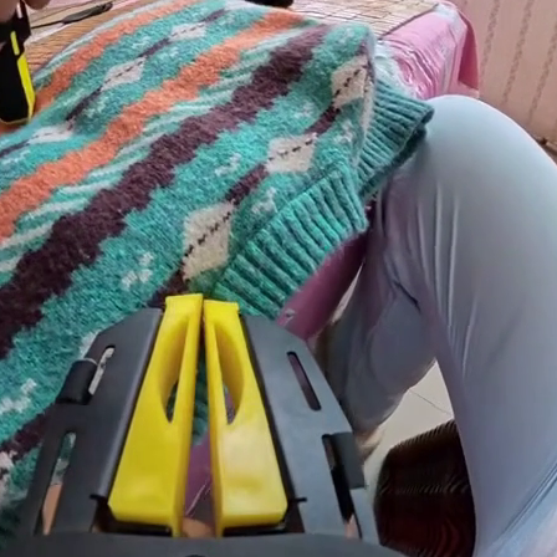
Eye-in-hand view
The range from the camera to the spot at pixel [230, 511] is 6 cm.
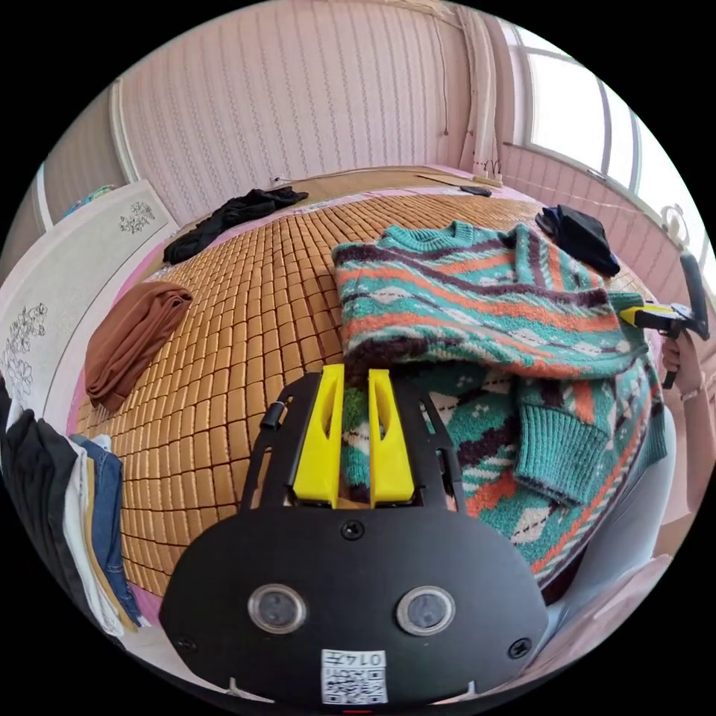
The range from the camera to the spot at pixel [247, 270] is 43 cm.
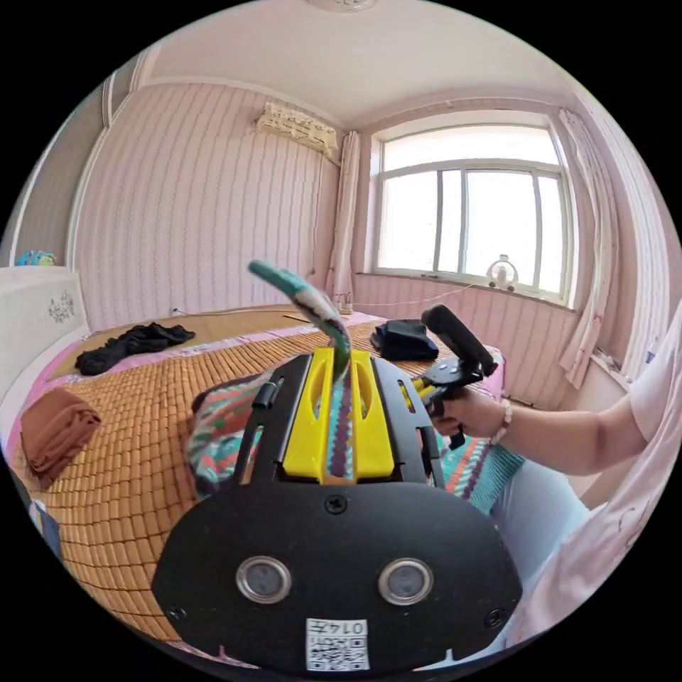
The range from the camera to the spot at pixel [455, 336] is 24 cm.
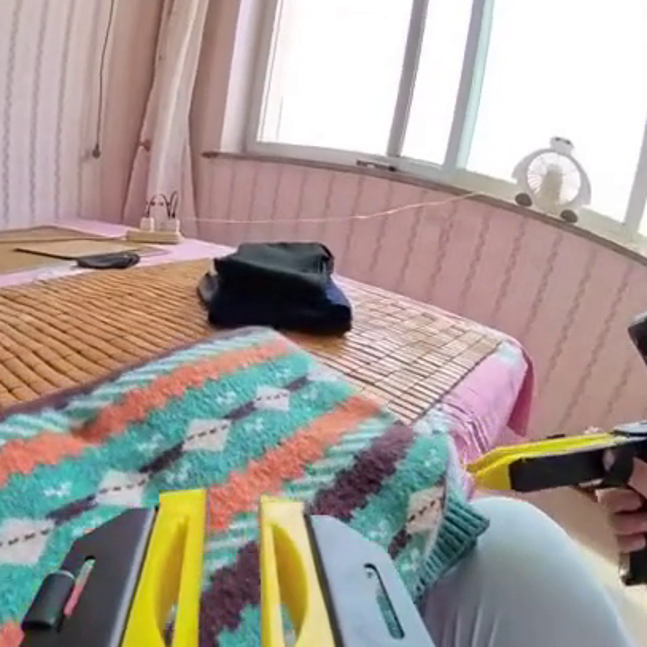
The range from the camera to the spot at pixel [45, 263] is 124 cm.
